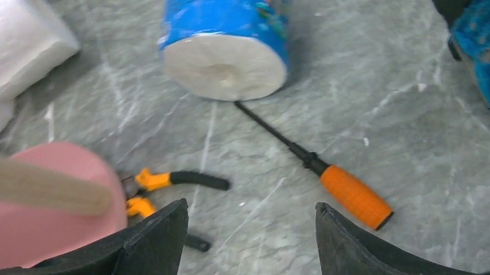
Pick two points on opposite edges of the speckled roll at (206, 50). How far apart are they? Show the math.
Physical span ≈ 10.1 cm
Endpoints: (160, 50), (287, 50)
Span in the image = 287 - 160 = 127 px
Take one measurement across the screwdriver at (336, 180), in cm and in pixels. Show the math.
Physical span ≈ 15.7 cm
Endpoints: (258, 115), (386, 222)
Span in the image = sqrt((386 - 258)^2 + (222 - 115)^2) = 167 px
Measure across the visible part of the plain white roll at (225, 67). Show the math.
Physical span ≈ 10.4 cm
Endpoints: (164, 67), (285, 67)
Span in the image = 285 - 164 = 121 px
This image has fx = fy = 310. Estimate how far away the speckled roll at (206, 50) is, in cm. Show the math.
Depth = focal length * physical span / span in the image = 310 * 10.1 / 127 = 24.7 cm
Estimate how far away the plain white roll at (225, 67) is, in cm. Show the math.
Depth = focal length * physical span / span in the image = 310 * 10.4 / 121 = 26.6 cm
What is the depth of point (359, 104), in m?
0.30
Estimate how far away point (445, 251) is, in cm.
24.9
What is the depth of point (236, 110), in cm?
32.1
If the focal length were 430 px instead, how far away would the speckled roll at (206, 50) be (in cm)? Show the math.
Depth = focal length * physical span / span in the image = 430 * 10.1 / 127 = 34.2 cm
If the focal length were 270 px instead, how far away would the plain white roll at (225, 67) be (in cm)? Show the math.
Depth = focal length * physical span / span in the image = 270 * 10.4 / 121 = 23.2 cm
